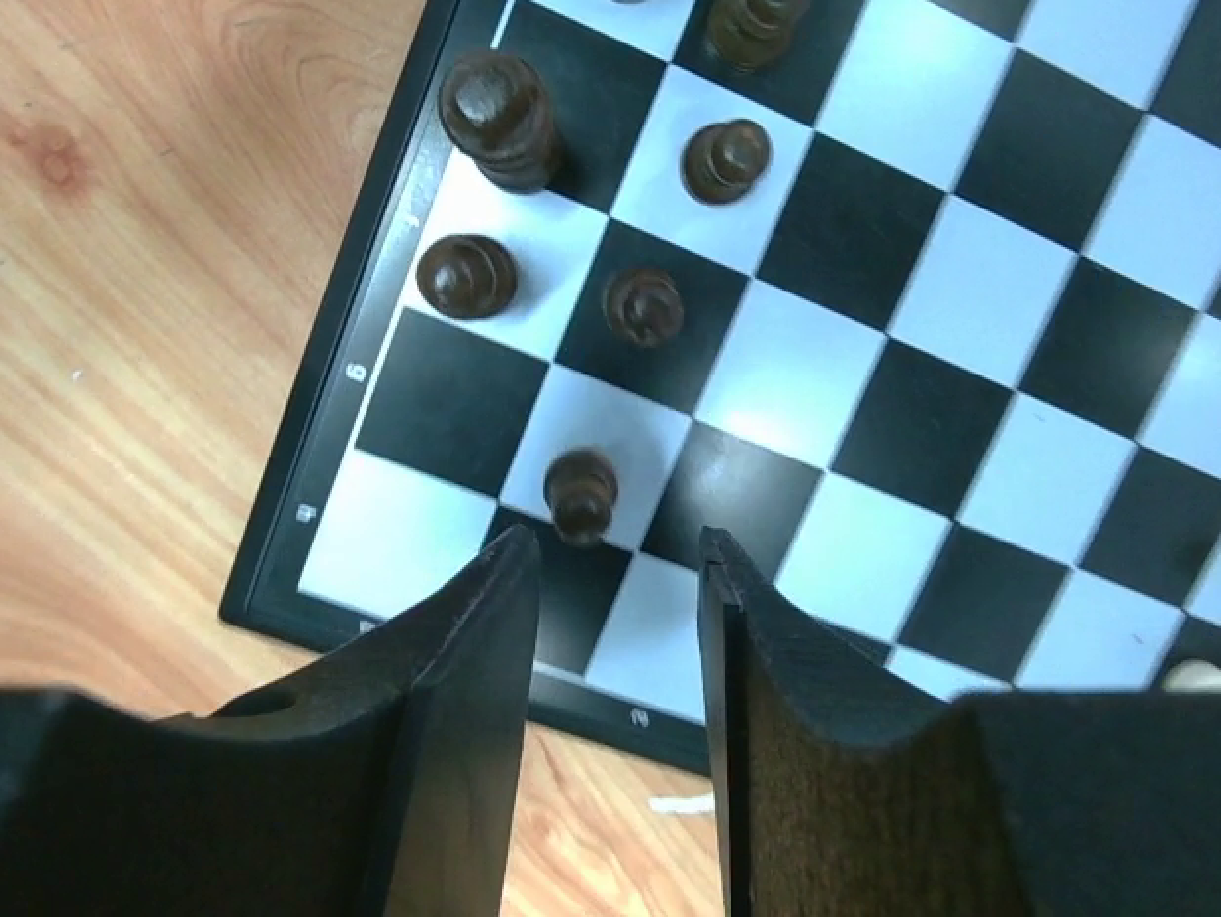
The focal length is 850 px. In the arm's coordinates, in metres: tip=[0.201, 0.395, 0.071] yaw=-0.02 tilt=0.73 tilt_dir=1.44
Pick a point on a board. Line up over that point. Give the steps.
Board: at (1058, 263)
Going straight down, the gripper lands at: (612, 523)
Offset right in the picture ≈ 0.095 m
Offset up in the picture ≈ 0.051 m
Picture right, in the arm's axes = (cos(yaw), sin(yaw)) = (cos(-0.02), sin(-0.02)) = (1.000, -0.020)
Picture up, in the arm's axes = (-sin(yaw), cos(yaw)) = (0.020, 1.000)
Move = offset right × picture right + offset up × picture up = 0.095 × (1.000, -0.020) + 0.051 × (0.020, 1.000) = (0.096, 0.049) m
Target = tip + move = (0.201, 0.395) + (0.096, 0.049) = (0.297, 0.444) m
Distance to move = √(0.096² + 0.049²) = 0.108 m
Already lined up (within 0.02 m)? 0.108 ≥ 0.02, so no
